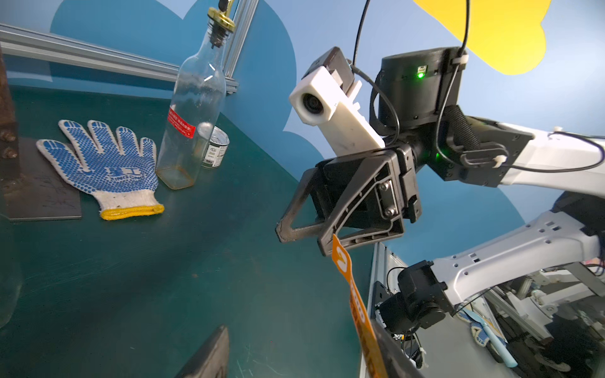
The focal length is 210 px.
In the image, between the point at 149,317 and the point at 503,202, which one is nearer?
the point at 149,317

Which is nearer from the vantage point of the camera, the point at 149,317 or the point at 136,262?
the point at 149,317

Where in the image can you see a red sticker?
(181, 123)

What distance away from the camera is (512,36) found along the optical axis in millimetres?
443

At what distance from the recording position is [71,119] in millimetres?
348

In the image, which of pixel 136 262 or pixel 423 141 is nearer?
pixel 423 141

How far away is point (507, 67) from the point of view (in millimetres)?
462

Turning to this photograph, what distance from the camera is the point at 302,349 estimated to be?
0.31 meters

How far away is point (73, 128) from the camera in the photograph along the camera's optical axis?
32.5cm

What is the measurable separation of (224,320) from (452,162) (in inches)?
12.71

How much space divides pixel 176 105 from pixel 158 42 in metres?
0.32

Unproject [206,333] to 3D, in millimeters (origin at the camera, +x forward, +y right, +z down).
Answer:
(257, -111, 145)

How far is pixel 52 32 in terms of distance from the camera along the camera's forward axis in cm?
34.8

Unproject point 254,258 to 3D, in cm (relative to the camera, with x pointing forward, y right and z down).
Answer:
(37.1, -7.7, 8.6)

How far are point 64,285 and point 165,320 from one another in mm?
102

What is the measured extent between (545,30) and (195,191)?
2.459 ft

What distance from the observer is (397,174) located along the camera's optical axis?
17.0 centimetres

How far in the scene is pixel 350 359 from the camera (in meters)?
0.34
